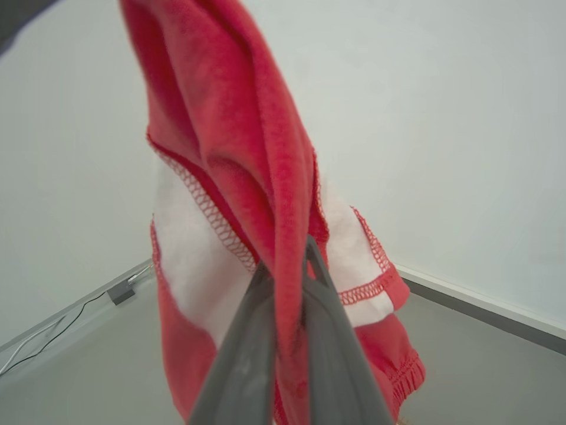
more remote of the surface at (148, 401) and the surface at (127, 147): the surface at (127, 147)
the surface at (95, 218) observed depth: 738 millimeters
distance from camera to the surface at (108, 314): 811 millimeters
the surface at (273, 16) camera range: 630 millimeters
the surface at (72, 343) depth value: 737 millimeters
the surface at (509, 333) distance from lens: 542 millimeters
d(the surface at (95, 218), the surface at (148, 401)): 447 millimeters
